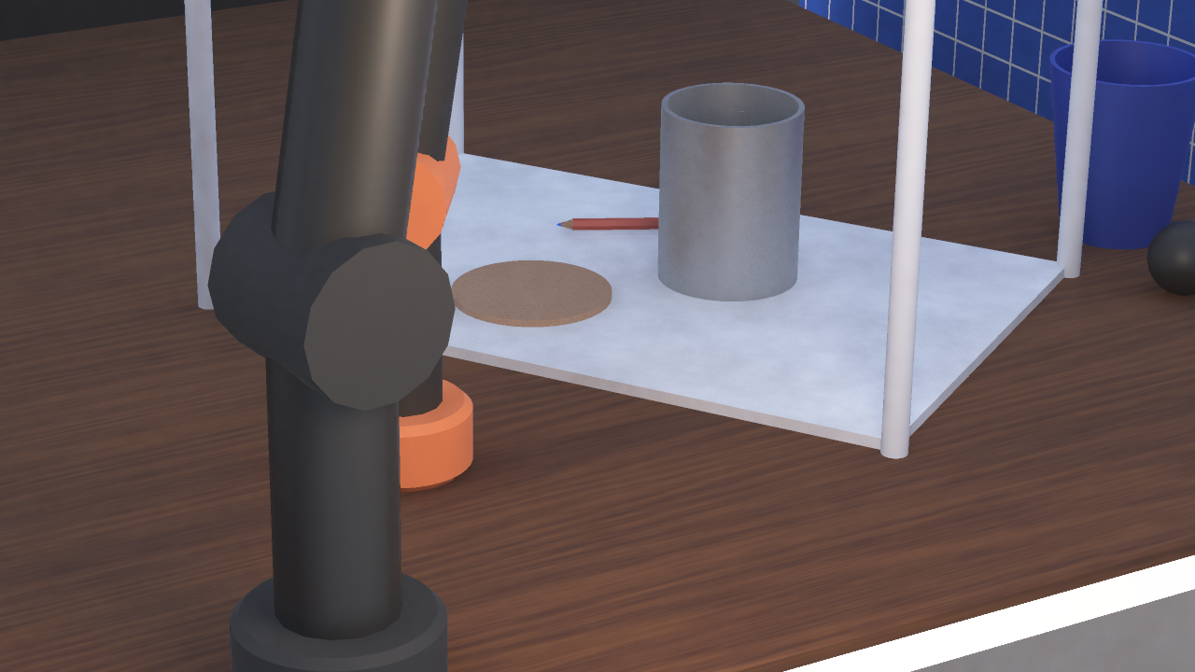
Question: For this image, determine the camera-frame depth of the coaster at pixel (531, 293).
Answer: about 160 cm

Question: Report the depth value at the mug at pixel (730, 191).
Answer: about 158 cm

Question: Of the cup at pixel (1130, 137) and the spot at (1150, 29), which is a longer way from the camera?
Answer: the spot at (1150, 29)

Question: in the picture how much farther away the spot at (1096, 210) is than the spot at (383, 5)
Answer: about 60 cm

